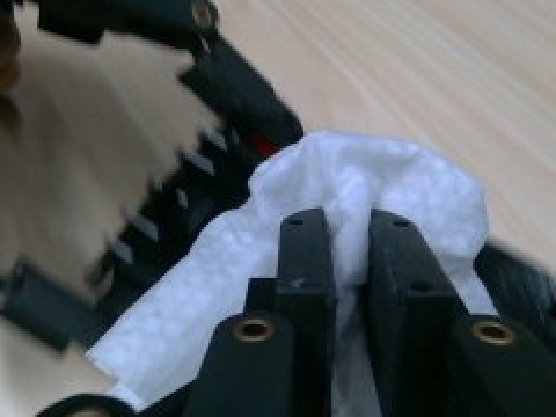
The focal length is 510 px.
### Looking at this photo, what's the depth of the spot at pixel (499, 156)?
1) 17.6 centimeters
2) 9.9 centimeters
1)

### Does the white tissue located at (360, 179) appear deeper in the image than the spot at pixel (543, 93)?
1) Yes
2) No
2)

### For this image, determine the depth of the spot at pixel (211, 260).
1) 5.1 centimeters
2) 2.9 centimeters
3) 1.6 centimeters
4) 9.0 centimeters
4)

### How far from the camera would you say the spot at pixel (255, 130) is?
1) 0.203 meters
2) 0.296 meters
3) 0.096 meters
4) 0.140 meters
4)

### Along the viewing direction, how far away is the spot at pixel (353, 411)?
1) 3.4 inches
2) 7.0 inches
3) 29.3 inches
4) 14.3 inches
1)

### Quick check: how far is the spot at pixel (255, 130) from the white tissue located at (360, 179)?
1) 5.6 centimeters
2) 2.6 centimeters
1)

